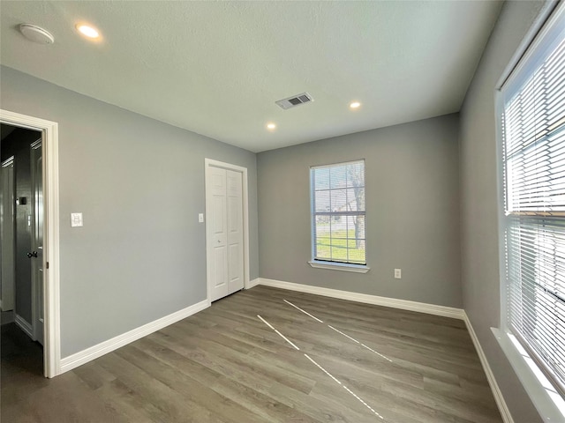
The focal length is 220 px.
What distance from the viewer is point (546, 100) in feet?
3.29

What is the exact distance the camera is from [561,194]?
3.05ft

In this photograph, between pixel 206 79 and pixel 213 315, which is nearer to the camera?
pixel 206 79

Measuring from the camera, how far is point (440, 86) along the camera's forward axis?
215cm

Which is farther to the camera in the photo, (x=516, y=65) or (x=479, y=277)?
(x=479, y=277)

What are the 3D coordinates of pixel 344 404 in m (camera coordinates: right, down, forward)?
(0.43, 1.34, 1.55)

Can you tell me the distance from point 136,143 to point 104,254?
125cm

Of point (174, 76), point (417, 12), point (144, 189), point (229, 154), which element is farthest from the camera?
point (229, 154)

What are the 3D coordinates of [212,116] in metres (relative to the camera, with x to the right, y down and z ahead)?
(-0.85, -1.15, 2.71)

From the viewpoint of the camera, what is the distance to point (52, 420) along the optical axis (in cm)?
149

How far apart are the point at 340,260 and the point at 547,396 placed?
8.68 ft

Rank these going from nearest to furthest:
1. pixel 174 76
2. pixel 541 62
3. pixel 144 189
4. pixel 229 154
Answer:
pixel 541 62
pixel 174 76
pixel 144 189
pixel 229 154

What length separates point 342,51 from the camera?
1653 mm

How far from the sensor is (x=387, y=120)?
2.94 m

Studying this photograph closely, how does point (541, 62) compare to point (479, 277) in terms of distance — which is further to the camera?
point (479, 277)

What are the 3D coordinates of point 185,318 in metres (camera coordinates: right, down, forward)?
(-1.27, 1.41, 2.94)

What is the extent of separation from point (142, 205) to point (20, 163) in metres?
1.70

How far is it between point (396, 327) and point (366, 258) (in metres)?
0.98

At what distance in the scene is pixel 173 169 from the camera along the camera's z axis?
2.92m

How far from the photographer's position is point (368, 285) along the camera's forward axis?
10.9 ft

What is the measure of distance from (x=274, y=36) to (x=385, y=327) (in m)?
3.01

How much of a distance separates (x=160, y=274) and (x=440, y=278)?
3.52m

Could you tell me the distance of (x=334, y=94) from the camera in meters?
2.26
